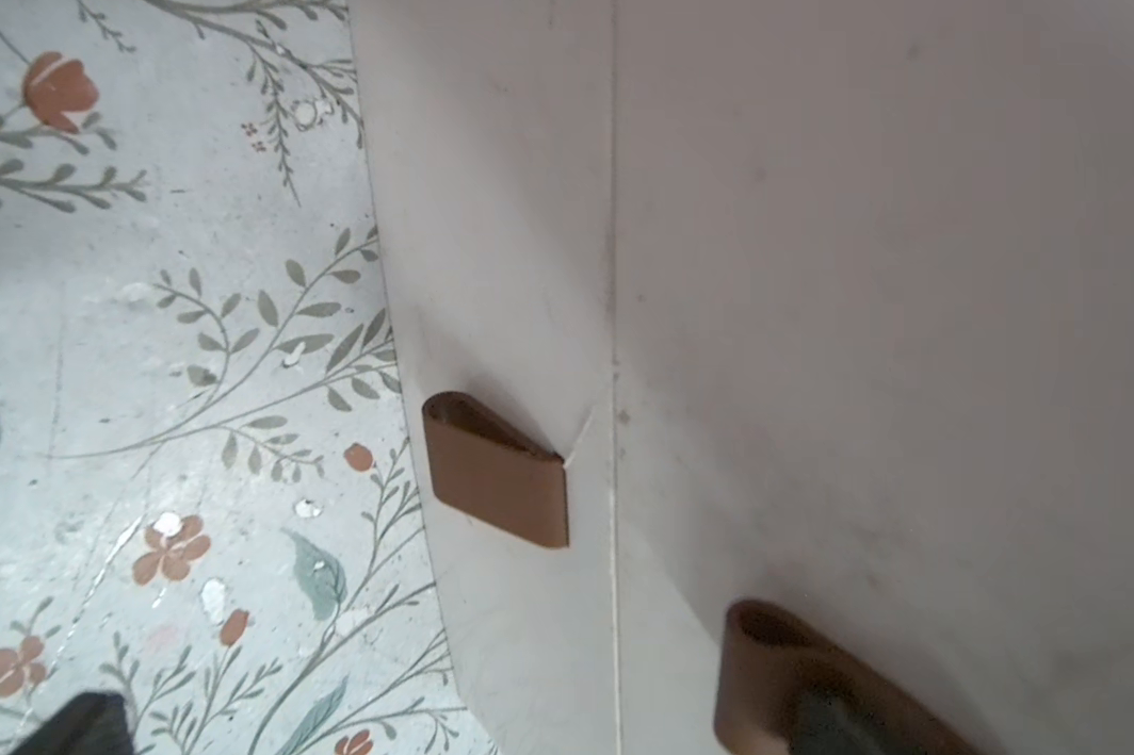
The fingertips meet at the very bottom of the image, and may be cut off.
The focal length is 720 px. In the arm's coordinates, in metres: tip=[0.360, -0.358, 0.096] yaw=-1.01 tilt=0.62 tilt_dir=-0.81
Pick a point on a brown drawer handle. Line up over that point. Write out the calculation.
Brown drawer handle: at (497, 473)
Going straight down, the gripper lands at: (254, 439)
Error right in the picture ≈ 0.033 m
Error up in the picture ≈ 0.004 m
Picture right, in the arm's axes = (cos(yaw), sin(yaw)) = (cos(-1.01), sin(-1.01)) = (0.532, -0.847)
Picture up, in the arm's axes = (-sin(yaw), cos(yaw)) = (0.847, 0.532)
Move = error right * picture right + error up * picture up = 0.033 * (0.532, -0.847) + 0.004 * (0.847, 0.532) = (0.021, -0.026) m
Target = tip + move = (0.360, -0.358) + (0.021, -0.026) = (0.381, -0.384) m
Length of the move = sqrt(0.021^2 + (-0.026)^2) = 0.033 m
Lined up to begin with (within 0.02 m)? 0.033 >= 0.02, so no
